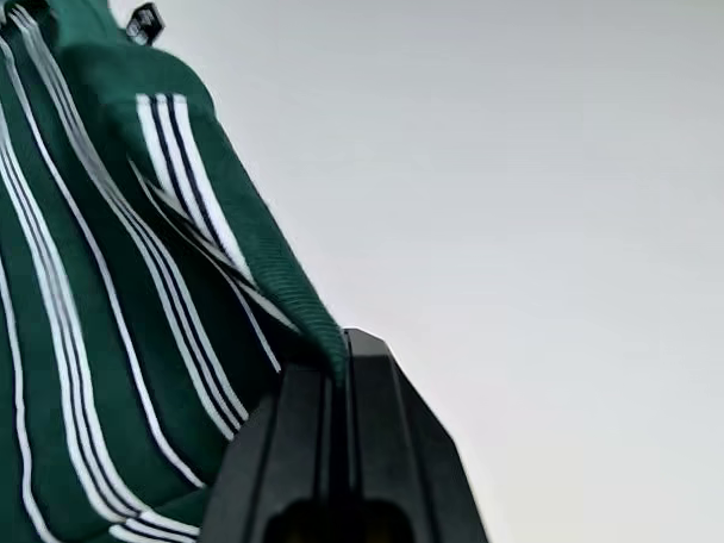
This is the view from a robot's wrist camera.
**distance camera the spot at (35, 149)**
Roughly 6.7 inches.

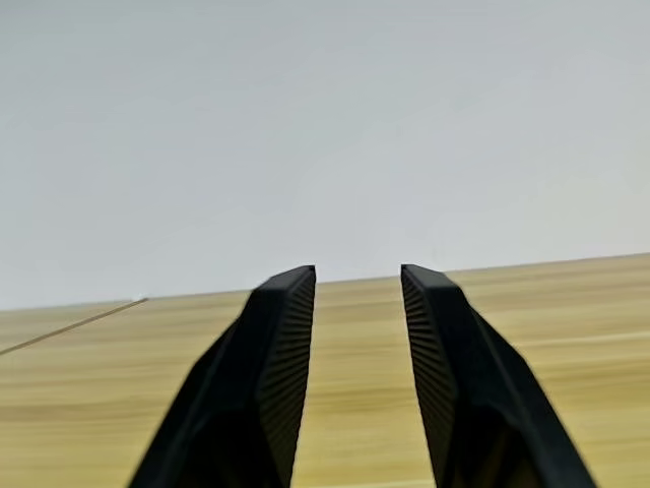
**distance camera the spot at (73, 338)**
Roughly 20.4 inches.

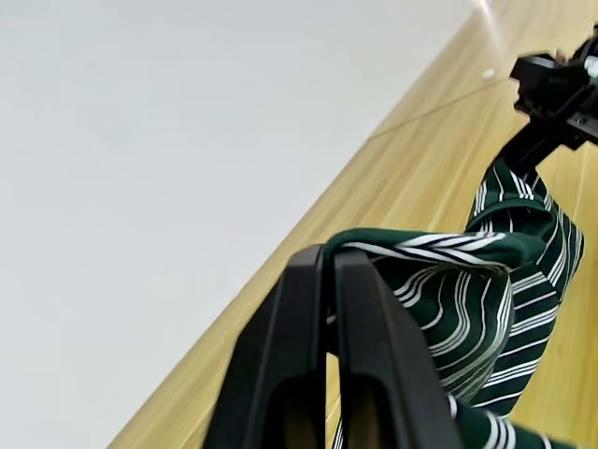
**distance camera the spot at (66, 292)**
Roughly 19.0 inches.

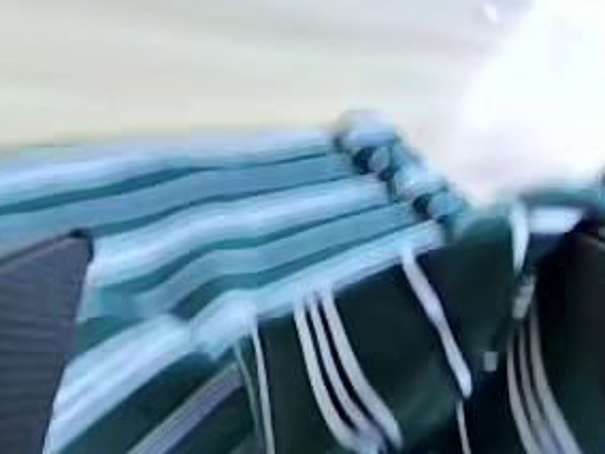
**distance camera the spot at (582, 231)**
Roughly 3.5 inches.

